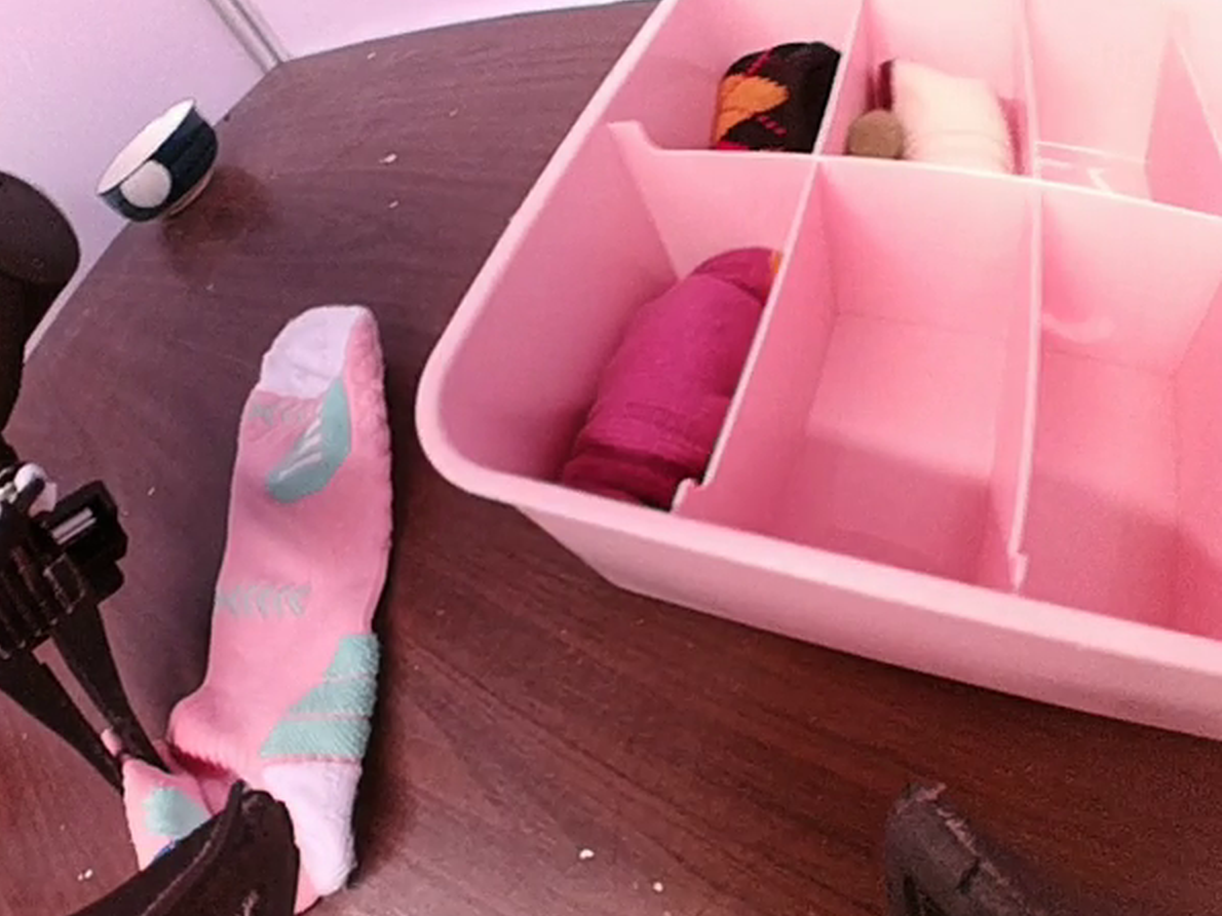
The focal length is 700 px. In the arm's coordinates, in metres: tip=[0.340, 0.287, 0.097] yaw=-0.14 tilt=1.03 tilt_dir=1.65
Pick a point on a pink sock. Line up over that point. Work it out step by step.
Pink sock: at (280, 715)
Spot straight below the gripper: (703, 846)
Offset right in the picture: about -0.134 m
Offset up in the picture: about 0.041 m
Picture right, in the arm's axes = (cos(yaw), sin(yaw)) = (cos(-0.14), sin(-0.14)) = (0.990, -0.140)
Picture up, in the arm's axes = (-sin(yaw), cos(yaw)) = (0.140, 0.990)
Move = offset right * picture right + offset up * picture up = -0.134 * (0.990, -0.140) + 0.041 * (0.140, 0.990) = (-0.127, 0.059) m
New position = tip + move = (0.340, 0.287) + (-0.127, 0.059) = (0.213, 0.346) m
Distance to move = sqrt((-0.127)^2 + 0.059^2) = 0.140 m
Lined up before the move (within 0.02 m)? 0.140 >= 0.02, so no
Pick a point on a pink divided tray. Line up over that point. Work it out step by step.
Pink divided tray: at (964, 481)
Spot straight below the gripper: (703, 846)
Offset right in the picture: about 0.086 m
Offset up in the picture: about 0.086 m
Picture right, in the arm's axes = (cos(yaw), sin(yaw)) = (cos(-0.14), sin(-0.14)) = (0.990, -0.140)
Picture up, in the arm's axes = (-sin(yaw), cos(yaw)) = (0.140, 0.990)
Move = offset right * picture right + offset up * picture up = 0.086 * (0.990, -0.140) + 0.086 * (0.140, 0.990) = (0.097, 0.073) m
New position = tip + move = (0.340, 0.287) + (0.097, 0.073) = (0.437, 0.360) m
Distance to move = sqrt(0.097^2 + 0.073^2) = 0.121 m
Lined up before the move (within 0.02 m)? 0.121 >= 0.02, so no
